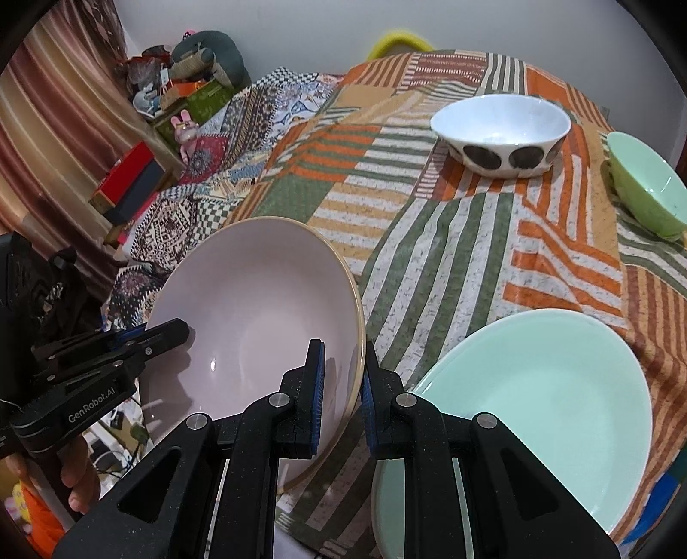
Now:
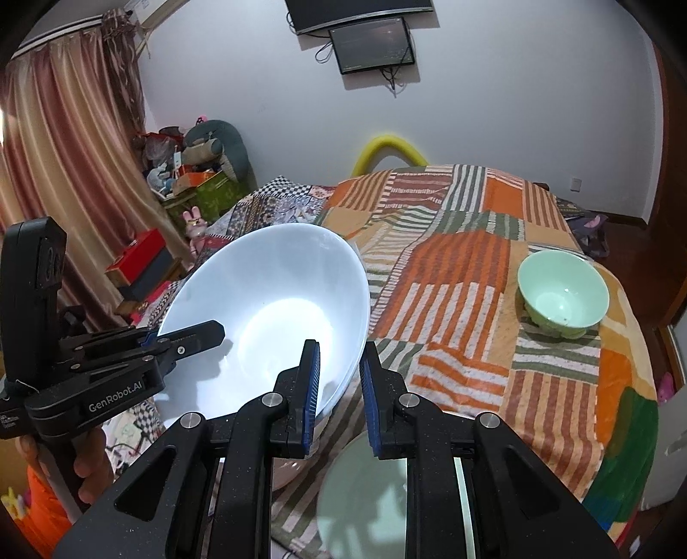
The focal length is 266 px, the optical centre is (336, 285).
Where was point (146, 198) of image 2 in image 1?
[132, 120]
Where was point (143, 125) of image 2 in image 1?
[124, 53]
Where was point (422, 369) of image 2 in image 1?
[525, 242]
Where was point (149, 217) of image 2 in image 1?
[136, 138]
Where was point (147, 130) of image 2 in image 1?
[129, 56]
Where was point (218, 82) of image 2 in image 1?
out of view
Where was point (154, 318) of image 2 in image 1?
[140, 234]
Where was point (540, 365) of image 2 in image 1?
[648, 263]
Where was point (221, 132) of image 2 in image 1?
[211, 41]
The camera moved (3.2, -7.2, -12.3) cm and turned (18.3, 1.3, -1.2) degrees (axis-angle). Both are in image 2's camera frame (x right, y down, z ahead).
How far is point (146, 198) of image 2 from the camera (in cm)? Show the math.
Same point in image 1: (132, 120)
Lens distortion: too large to triangulate
Depth ≈ 132.3 cm
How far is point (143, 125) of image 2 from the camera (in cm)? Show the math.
Same point in image 1: (124, 53)
Lens distortion: too large to triangulate
Depth ≈ 137.5 cm
